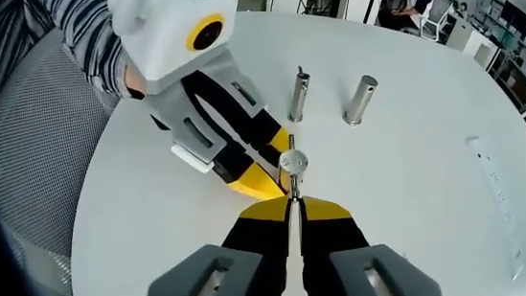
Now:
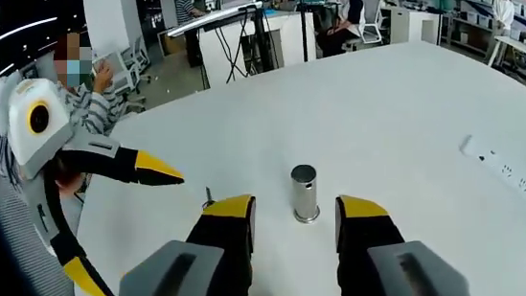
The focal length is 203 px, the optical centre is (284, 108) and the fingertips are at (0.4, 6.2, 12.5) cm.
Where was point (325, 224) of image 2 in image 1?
[365, 132]
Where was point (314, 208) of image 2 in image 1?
[359, 117]
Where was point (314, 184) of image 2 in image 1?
[372, 91]
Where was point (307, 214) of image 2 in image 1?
[353, 118]
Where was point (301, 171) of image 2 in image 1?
[368, 78]
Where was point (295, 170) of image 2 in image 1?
[363, 76]
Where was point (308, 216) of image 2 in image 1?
[354, 120]
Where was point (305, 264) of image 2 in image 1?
[342, 152]
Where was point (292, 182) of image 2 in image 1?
[359, 83]
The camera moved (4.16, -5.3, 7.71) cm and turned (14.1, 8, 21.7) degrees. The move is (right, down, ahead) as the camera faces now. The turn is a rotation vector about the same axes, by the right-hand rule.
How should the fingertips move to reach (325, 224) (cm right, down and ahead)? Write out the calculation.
Match in image 1: (365, 132)
Lens distortion: too large to triangulate
Estimated depth ≈ 16.5 cm
Right of the camera ≈ 3.8 cm
Down from the camera ≈ 10.9 cm
From the fingertips = (right, down, depth) − fingertips = (3.8, 10.9, 16.5) − (0.4, 6.2, 12.5) = (3.4, 4.7, 4.0) cm
Would closing now pinch that exact spot? no
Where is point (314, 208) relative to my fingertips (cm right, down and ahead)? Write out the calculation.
Match in image 1: (359, 117)
Lens distortion: too large to triangulate
Estimated depth ≈ 16.5 cm
Right of the camera ≈ 2.7 cm
Down from the camera ≈ 9.0 cm
From the fingertips = (right, down, depth) − fingertips = (2.7, 9.0, 16.5) − (0.4, 6.2, 12.5) = (2.3, 2.8, 4.0) cm
Would closing now pinch that exact spot? no
